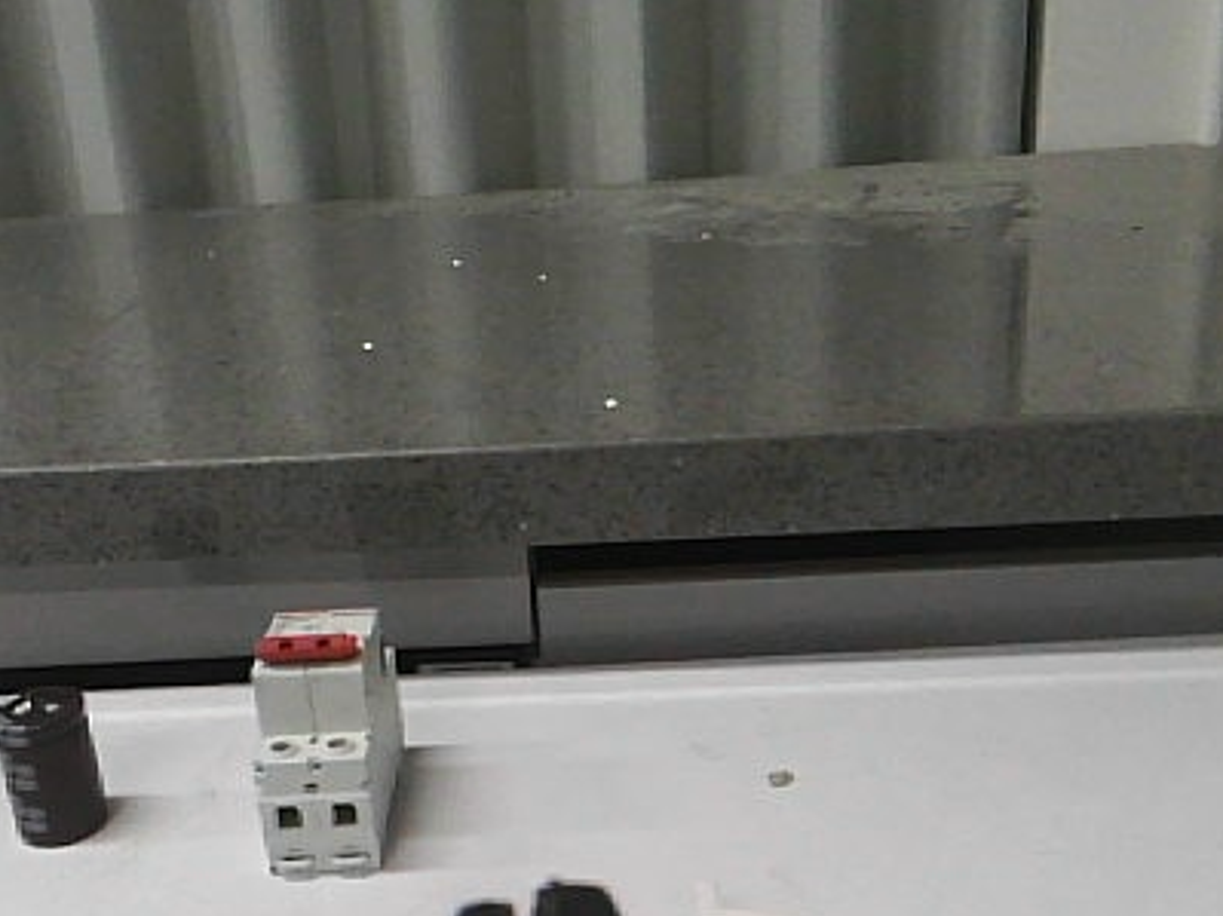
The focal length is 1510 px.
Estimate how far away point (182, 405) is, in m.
0.629
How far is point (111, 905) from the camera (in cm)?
47.0
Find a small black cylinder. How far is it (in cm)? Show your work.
Location: (44, 739)
Opposite edges: (30, 690), (69, 844)
Size in pixels = sqrt((69 - 30)^2 + (844 - 690)^2) = 159 px
True size: about 5.3 cm
Depth = focal length * true size / size in pixels = 1510 * 5.3 / 159 = 50.3 cm
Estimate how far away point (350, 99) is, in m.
1.116
